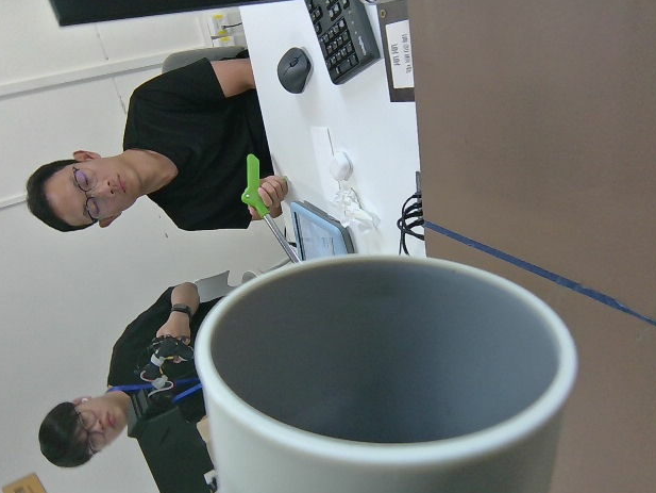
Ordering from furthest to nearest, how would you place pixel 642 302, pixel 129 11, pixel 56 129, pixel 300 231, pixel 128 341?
pixel 56 129, pixel 128 341, pixel 300 231, pixel 642 302, pixel 129 11

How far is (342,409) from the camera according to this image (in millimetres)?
155

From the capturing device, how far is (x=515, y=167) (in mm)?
497

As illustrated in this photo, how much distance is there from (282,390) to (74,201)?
1.247 m

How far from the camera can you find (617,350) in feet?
1.542

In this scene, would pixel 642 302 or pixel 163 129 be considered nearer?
pixel 642 302

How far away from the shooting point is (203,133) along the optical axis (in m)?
1.321

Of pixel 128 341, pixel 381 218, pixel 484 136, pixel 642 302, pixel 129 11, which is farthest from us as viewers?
pixel 128 341

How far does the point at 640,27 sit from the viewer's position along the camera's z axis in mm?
354

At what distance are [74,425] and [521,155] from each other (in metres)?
1.523

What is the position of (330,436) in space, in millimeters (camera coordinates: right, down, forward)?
(1, 60, 157)

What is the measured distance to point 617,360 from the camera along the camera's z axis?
0.474 m

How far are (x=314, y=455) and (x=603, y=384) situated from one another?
0.510m

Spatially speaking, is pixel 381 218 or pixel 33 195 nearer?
pixel 381 218

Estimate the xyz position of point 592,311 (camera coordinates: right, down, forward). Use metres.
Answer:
(0.258, 0.063, 0.477)

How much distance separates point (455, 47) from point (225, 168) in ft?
3.190

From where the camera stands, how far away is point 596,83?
39.5 centimetres

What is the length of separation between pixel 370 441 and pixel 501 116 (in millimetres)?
412

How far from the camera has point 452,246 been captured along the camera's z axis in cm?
62.2

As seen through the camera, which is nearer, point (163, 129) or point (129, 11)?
point (129, 11)

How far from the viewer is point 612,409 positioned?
1.635 feet

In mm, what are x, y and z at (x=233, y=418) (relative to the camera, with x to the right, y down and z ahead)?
(-18, 33, 95)

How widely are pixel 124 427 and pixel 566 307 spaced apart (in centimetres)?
150.9
